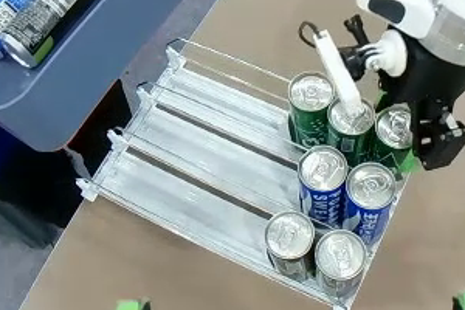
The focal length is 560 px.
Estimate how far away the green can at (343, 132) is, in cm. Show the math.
Physical span ≈ 4.9 cm
Endpoints: (327, 132), (372, 134)
Span in the image = √((372 − 327)² + (134 − 132)²) = 45 px
Distance = focal length × physical span ÷ span in the image = 560 × 4.9 ÷ 45 = 61.0 cm
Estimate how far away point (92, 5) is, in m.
0.566
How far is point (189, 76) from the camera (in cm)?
78.8
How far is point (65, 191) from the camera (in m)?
0.976
